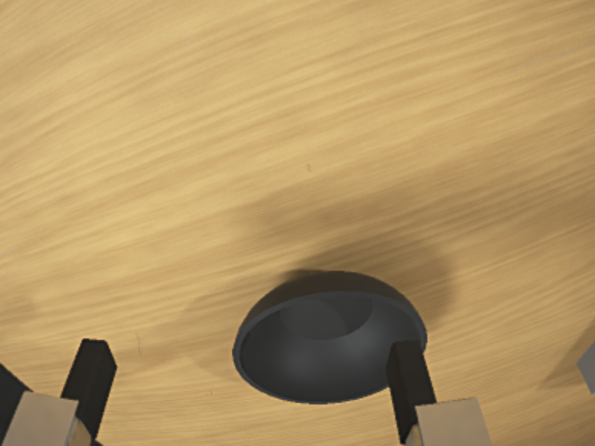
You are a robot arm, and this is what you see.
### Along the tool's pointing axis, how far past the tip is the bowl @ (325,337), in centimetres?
Looks like 6.9 centimetres.

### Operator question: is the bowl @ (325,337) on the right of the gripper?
yes

